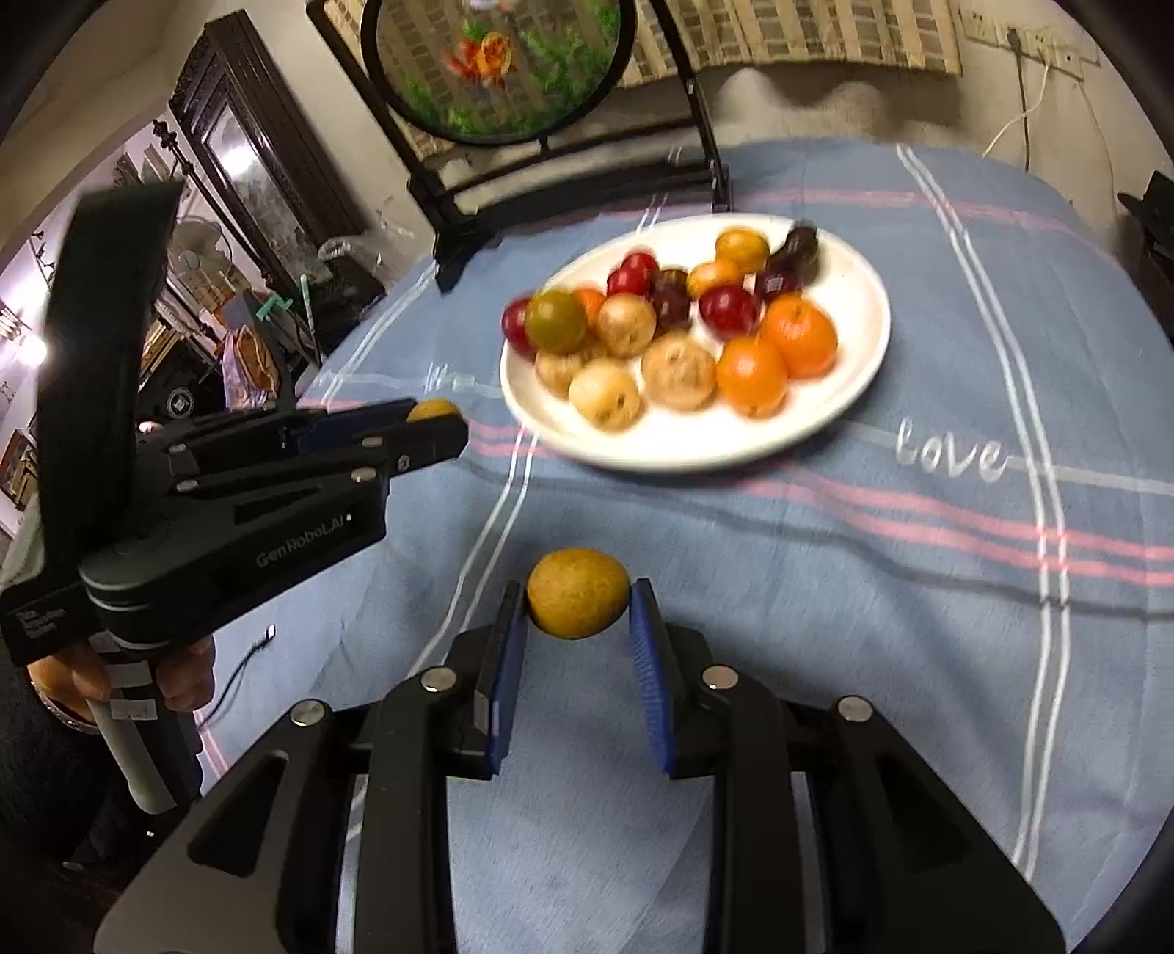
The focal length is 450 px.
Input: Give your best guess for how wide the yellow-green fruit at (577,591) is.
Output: 2.6 cm.
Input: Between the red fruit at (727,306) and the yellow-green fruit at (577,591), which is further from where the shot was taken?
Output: The red fruit.
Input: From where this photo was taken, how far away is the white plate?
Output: 24.2 cm.
